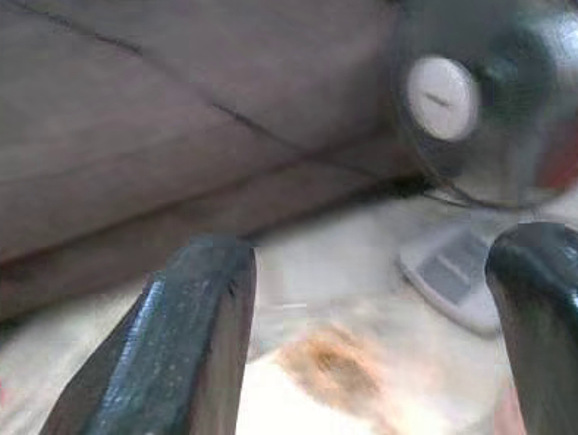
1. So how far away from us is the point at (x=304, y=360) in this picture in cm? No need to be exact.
93 centimeters
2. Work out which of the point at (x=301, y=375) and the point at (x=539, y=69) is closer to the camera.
the point at (x=539, y=69)
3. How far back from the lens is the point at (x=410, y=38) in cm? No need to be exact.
74 centimeters
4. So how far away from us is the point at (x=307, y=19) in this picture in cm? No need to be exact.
86 centimeters
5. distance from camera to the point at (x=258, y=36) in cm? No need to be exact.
84 centimeters
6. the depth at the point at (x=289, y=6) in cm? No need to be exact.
87 centimeters
